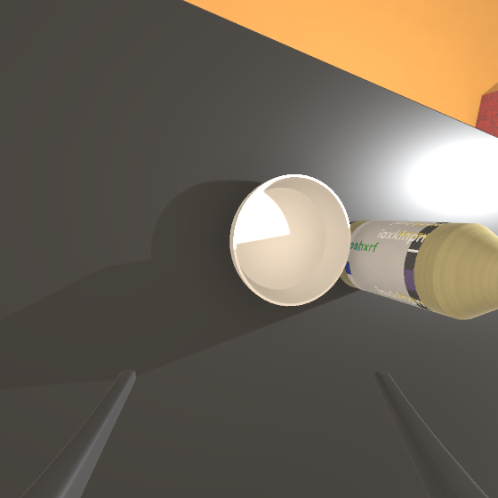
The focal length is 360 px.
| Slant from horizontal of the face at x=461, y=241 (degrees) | 58° |
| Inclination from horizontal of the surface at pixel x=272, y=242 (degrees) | 0° |
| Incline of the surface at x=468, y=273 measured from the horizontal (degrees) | 58° |
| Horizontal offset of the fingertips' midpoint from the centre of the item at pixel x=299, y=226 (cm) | 10 cm |
